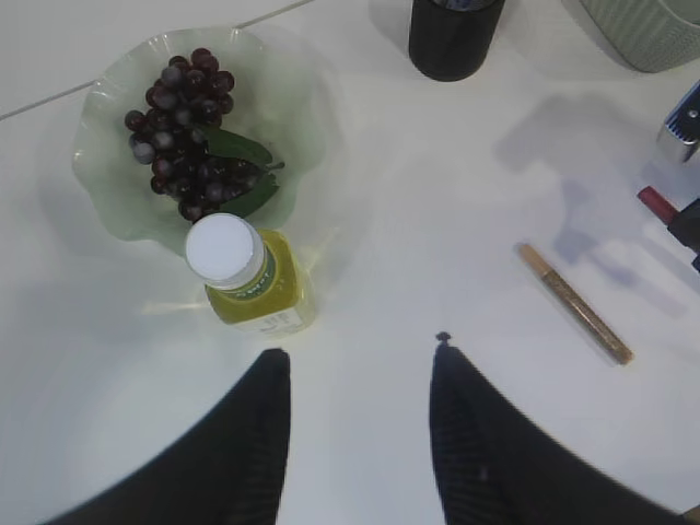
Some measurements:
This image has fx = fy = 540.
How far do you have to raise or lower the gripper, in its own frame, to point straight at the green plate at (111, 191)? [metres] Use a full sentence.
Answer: The TCP, moving up or down in the gripper's own frame to center on the green plate at (111, 191), needs to go 0.055 m down.
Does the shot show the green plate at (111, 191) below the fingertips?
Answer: No.
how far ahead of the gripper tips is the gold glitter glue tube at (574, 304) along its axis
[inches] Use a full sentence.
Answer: For the fingertips to be even with the gold glitter glue tube at (574, 304), the arm must advance 12.6 in.
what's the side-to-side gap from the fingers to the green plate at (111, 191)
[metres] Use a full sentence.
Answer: Centering the tool tip on the green plate at (111, 191) calls for a sideways translation of 0.215 m to the left.
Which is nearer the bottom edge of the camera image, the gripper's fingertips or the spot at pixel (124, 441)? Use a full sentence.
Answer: The spot at pixel (124, 441) is closer to the bottom edge than the gripper's fingertips.
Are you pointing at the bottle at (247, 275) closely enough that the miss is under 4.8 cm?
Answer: No.
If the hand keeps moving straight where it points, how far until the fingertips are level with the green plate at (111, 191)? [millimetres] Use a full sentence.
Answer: In the pointing direction, the distance still to close between the jaws and the green plate at (111, 191) is 358 mm.
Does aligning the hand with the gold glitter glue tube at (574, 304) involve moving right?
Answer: Yes.
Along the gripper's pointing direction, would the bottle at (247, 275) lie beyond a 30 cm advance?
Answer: No.
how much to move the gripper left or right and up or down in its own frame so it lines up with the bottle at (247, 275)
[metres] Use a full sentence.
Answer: Aligning the claw with the bottle at (247, 275) in the tool frame takes 0.061 m to the left and 0.051 m down.
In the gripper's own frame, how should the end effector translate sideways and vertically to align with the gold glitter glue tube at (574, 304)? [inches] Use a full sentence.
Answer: The sideways and vertical offset from the gripper's axis to the gold glitter glue tube at (574, 304) is 7.5 in to the right and 5.7 in down.
